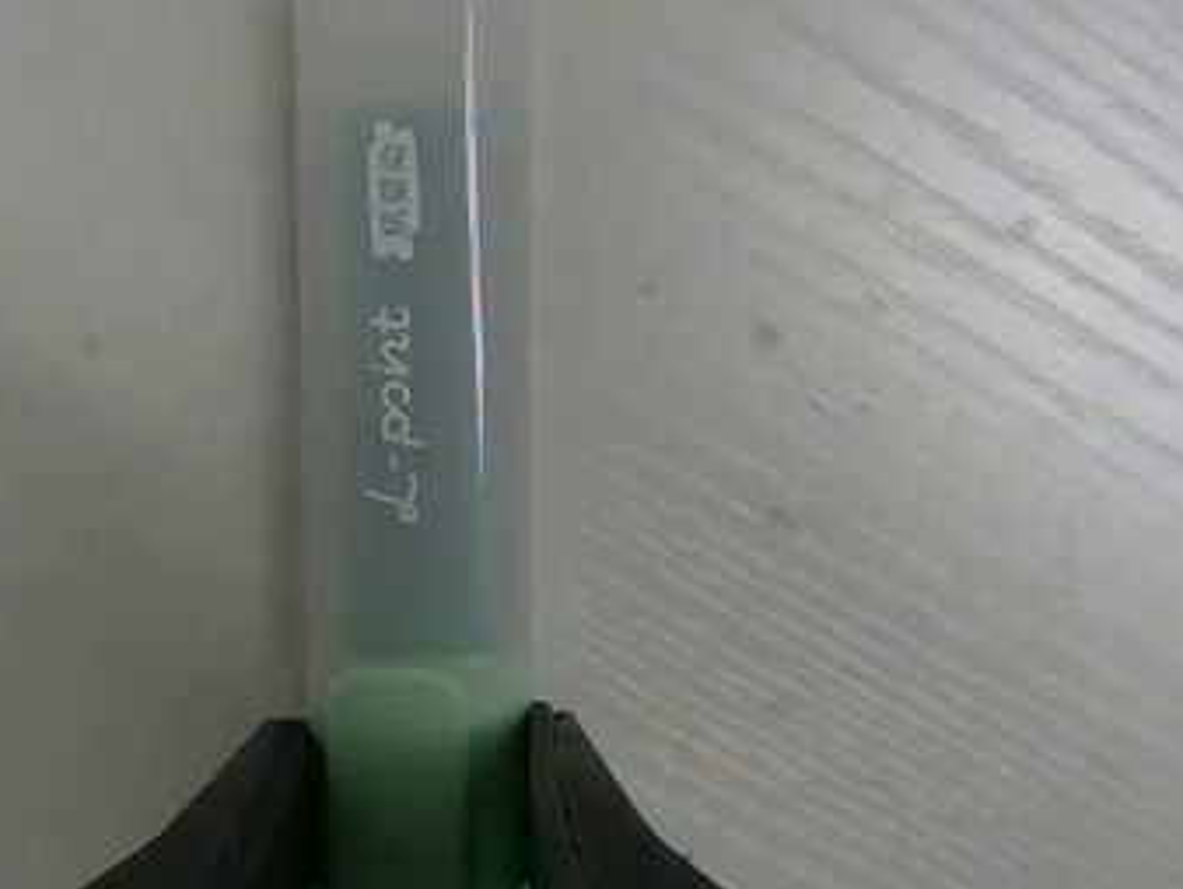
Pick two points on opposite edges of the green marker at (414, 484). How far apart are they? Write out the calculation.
Actual span: about 2.3 cm
Edges: (306, 484), (526, 484)
Apparent span = 526 - 306 = 220 px
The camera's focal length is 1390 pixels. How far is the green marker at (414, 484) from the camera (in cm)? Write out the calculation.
Depth = focal length * actual span / apparent span = 1390 * 2.3 / 220 = 14.5 cm
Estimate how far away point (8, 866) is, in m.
0.160
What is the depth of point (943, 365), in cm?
14.6
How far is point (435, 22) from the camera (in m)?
0.136
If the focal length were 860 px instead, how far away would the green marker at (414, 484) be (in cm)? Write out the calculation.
Depth = focal length * actual span / apparent span = 860 * 2.3 / 220 = 9.0 cm
